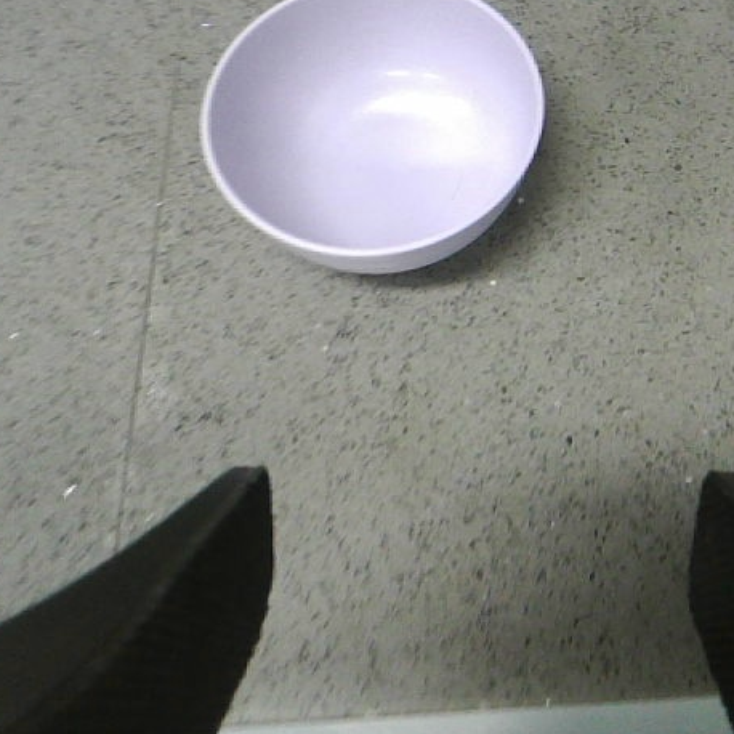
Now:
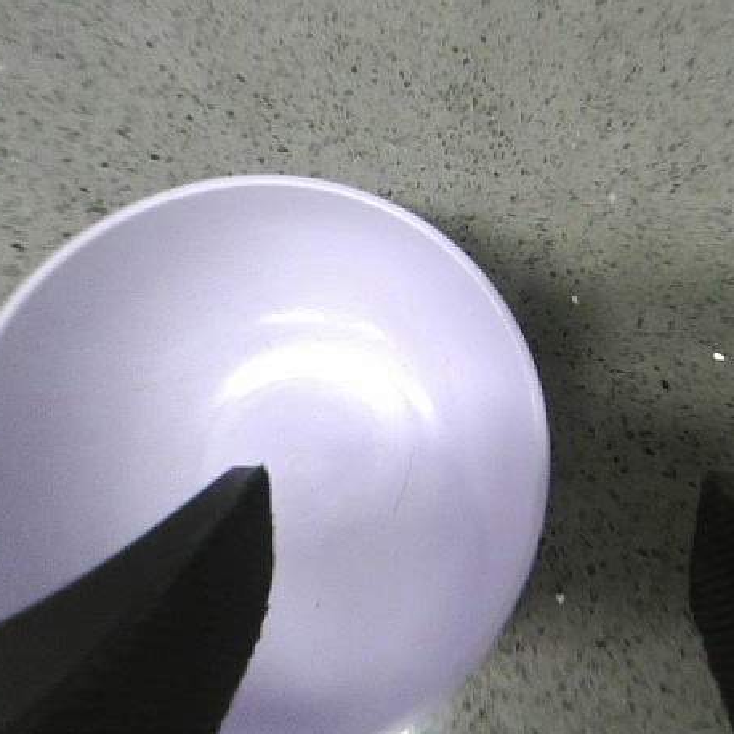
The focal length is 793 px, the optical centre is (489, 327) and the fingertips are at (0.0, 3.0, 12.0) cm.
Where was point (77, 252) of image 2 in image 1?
[280, 10]
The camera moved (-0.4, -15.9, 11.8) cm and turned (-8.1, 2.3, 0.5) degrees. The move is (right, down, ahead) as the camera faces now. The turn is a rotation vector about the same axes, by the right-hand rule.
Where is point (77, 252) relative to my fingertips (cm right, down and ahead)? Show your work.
Match in image 1: (280, 10)
Lens distortion: small
Without the rotation = (280, 10) rotated by (8.1, -2.3, -0.5) degrees = (226, -132)
Disparity in y = -132 − 252 = -384 px
Pixels from centre = -132 − 327 = -459 px
Depth = (focal length × move down − pixels from centre × move ahead) / disparity = (793 × (-15.9) − (-459) × 11.8) / (-384) = (-12608.7 − (-5416.2)) / (-384) = -7192.5 / (-384) = 18.7 cm
Right of the camera = (x − centre x) × depth / focal length = (77 − 489) × 18.7 / 793 = -9.7 cm
Down from the camera = (y − centre y) × depth / focal length = (252 − 327) × 18.7 / 793 = -1.8 cm
Offset = (right, down, depth) − fingertips = (-9.7, -1.8, 18.7) − (0.0, 3.0, 12.0) = (-9.7, -4.8, 6.7) cm
Between the fingers? no
